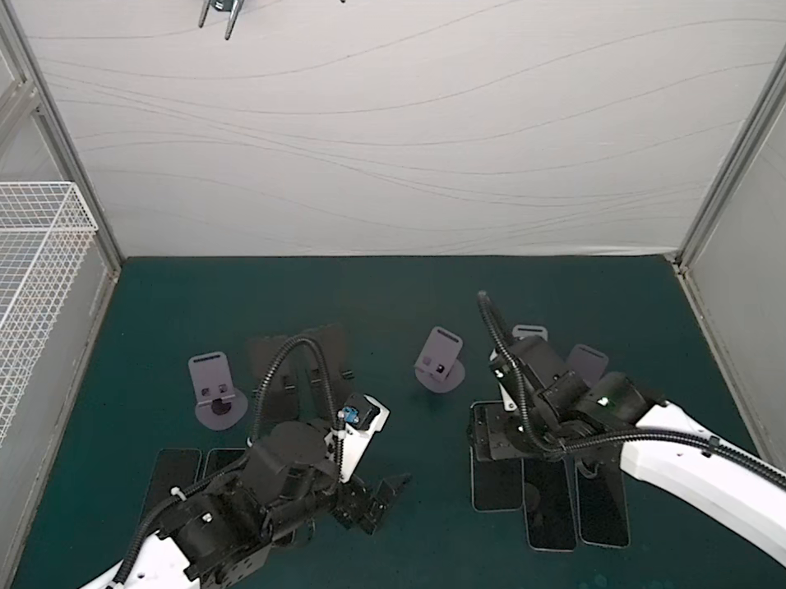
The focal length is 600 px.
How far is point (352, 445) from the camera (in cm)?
64.6
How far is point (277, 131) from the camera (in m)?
1.046
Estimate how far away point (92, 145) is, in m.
1.058
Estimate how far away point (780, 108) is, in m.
0.987
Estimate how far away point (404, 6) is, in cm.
87.8
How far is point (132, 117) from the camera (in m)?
1.011
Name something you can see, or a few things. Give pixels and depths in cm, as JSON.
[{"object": "purple round stand", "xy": [218, 400], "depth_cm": 96.9}, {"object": "black folding phone stand", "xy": [270, 358], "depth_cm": 95.7}]
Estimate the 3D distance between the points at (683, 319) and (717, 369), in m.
0.120
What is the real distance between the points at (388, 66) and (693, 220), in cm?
70.5
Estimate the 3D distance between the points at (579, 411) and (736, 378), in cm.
73.8
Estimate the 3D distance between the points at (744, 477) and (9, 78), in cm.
109.2
